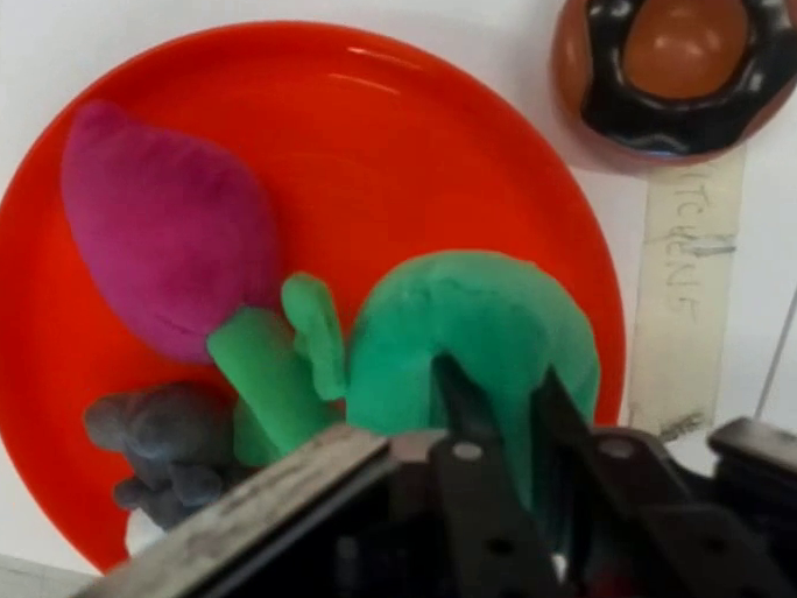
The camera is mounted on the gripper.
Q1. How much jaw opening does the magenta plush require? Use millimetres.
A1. about 48 millimeters

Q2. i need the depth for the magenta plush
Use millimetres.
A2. about 210 millimeters

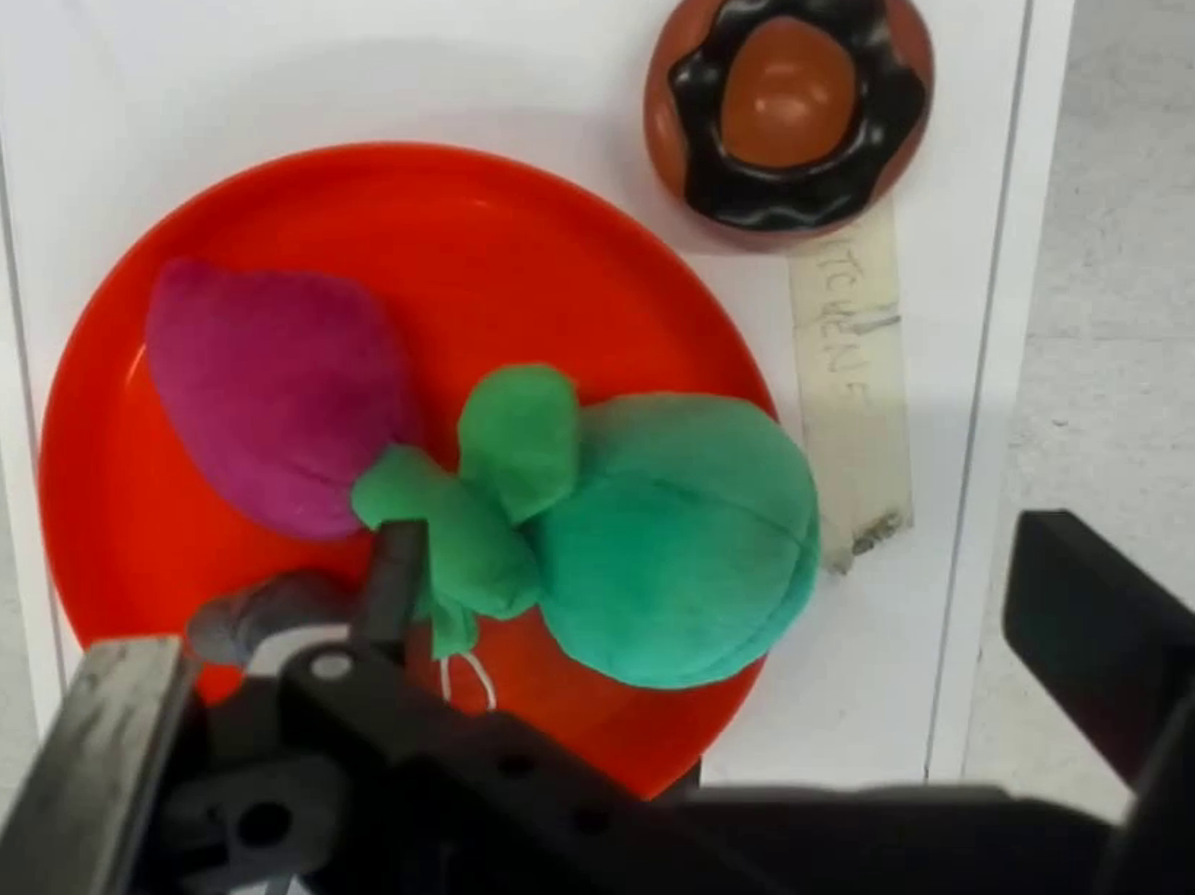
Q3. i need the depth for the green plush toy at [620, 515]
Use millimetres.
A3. about 215 millimeters

